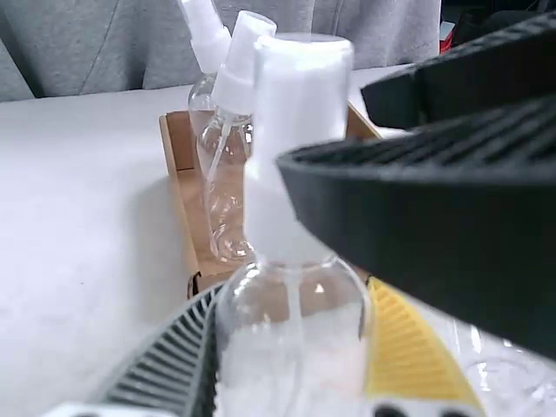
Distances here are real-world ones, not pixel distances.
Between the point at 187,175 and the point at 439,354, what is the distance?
0.252 meters

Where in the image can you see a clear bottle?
[291, 339]

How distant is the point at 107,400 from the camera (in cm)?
7.3

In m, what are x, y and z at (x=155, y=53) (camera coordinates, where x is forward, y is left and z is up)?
(0.373, 0.118, 0.148)

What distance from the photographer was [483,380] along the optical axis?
20.9 cm

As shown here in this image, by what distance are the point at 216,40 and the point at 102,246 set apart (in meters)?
0.149

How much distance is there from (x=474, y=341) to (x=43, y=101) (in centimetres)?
41.4

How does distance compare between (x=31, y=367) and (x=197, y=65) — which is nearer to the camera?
(x=31, y=367)

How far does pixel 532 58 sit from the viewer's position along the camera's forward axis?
74 mm

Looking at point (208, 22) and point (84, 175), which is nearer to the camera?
point (208, 22)

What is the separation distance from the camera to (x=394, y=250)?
49 mm

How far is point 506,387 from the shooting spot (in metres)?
0.206

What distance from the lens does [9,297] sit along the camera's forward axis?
8.94 inches

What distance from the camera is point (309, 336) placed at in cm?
9.4

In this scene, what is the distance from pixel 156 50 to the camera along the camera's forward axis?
372mm

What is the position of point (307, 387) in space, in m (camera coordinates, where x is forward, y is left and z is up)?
(0.095, -0.007, -0.043)

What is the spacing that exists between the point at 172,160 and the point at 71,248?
8.9cm

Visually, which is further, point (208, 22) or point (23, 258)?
point (23, 258)
